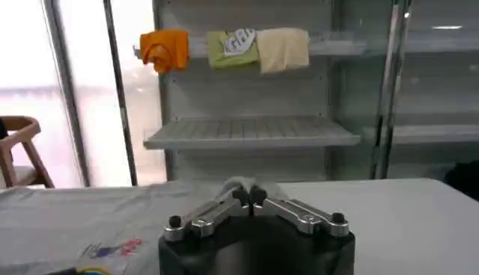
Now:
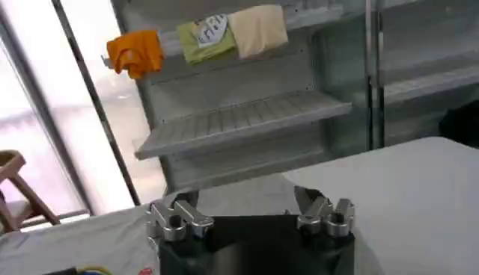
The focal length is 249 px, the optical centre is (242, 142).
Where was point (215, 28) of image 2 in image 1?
[243, 40]
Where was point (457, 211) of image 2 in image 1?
[434, 246]
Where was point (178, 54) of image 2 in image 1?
[203, 58]
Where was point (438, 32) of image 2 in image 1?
[457, 85]
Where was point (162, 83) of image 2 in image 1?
[183, 83]
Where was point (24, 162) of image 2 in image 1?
[39, 131]
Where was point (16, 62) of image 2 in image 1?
[55, 38]
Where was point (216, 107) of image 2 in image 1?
[229, 116]
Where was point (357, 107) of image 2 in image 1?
[365, 141]
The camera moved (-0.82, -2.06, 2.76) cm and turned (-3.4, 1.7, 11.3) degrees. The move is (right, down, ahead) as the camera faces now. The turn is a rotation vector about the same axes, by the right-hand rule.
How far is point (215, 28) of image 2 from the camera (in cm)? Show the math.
In image 1: (243, 40)
Lens distortion: small
Corrected for the turn = (243, 40) rotated by (3.4, -1.7, -11.3) degrees = (214, 25)
Disparity in y = 25 - 28 = -3 px, too small to triangulate
Depth: about 87.6 cm
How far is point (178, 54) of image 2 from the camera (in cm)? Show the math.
In image 1: (203, 58)
Lens distortion: small
Corrected for the turn = (203, 58) rotated by (3.4, -1.7, -11.3) degrees = (177, 51)
Disparity in y = 51 - 54 = -3 px, too small to triangulate
Depth: about 91.3 cm
